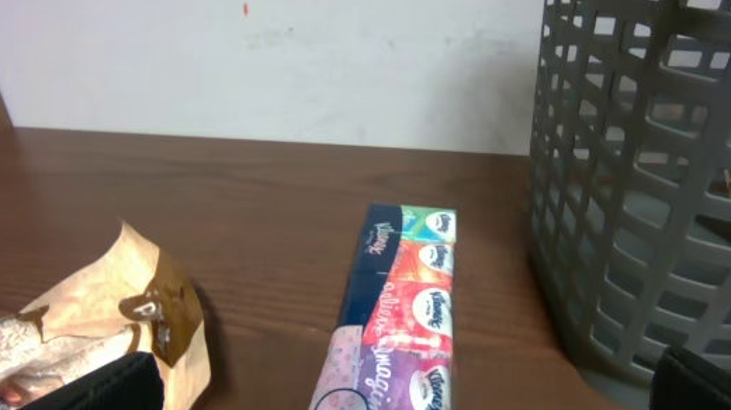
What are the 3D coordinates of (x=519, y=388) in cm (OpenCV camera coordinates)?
(10.0, 11.9, 28.9)

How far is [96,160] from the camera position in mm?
579

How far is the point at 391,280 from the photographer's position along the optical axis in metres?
0.286

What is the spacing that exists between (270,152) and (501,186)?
299 mm

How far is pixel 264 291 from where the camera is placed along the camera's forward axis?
1.209ft

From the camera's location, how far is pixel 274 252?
1.370 feet

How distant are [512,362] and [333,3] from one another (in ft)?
1.448

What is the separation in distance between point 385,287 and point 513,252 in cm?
19.1

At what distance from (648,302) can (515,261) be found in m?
0.182

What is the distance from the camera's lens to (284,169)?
0.565m

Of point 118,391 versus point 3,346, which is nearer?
point 118,391

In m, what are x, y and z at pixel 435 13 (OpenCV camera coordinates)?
(0.082, -0.224, 0.537)

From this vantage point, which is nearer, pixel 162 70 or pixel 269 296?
pixel 269 296

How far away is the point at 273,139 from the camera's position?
64.4 cm

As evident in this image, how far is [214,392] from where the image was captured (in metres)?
0.285

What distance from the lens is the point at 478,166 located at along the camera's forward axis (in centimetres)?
58.3

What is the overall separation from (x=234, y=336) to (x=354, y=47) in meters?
0.384

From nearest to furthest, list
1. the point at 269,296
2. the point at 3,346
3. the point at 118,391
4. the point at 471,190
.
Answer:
the point at 118,391 → the point at 3,346 → the point at 269,296 → the point at 471,190

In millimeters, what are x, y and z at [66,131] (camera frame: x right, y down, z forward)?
(-425, -105, 659)

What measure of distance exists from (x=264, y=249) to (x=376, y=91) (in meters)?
0.275

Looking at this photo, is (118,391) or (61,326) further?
(61,326)

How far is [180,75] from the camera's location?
60.9 cm

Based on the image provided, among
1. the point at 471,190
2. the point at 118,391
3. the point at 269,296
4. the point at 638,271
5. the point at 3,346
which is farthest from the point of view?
the point at 471,190
